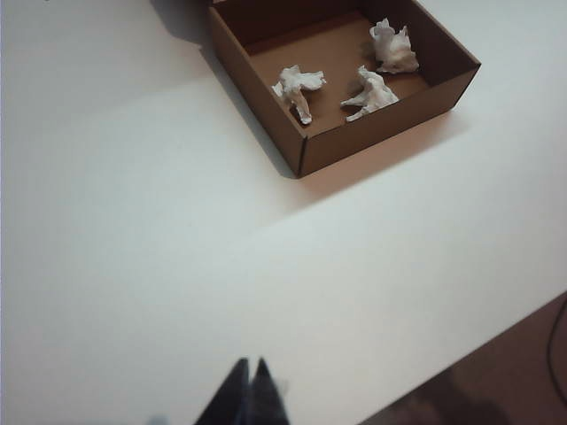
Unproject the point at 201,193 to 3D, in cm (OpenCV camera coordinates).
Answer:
(-8.3, -1.9, 37.4)

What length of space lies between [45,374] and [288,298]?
18.8 cm

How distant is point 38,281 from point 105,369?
0.306 feet

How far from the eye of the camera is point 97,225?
1.150 feet

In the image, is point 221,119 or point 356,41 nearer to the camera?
point 221,119

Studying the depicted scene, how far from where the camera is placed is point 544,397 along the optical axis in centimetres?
103.5

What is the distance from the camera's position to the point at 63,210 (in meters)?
0.35

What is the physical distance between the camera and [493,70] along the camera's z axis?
0.48 meters

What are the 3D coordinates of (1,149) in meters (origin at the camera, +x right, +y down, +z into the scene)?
(-0.270, -0.060, 0.376)

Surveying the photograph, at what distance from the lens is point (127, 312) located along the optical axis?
320 millimetres

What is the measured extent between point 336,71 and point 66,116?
0.29m

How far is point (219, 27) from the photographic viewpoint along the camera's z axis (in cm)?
40.2

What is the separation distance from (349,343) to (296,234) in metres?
0.10

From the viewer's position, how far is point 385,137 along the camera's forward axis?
1.369 feet

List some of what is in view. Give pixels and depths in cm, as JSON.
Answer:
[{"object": "brown paper box", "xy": [267, 97], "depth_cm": 36.9}]

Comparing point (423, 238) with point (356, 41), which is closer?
point (423, 238)

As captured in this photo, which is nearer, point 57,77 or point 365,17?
point 57,77

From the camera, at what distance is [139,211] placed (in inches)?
14.18
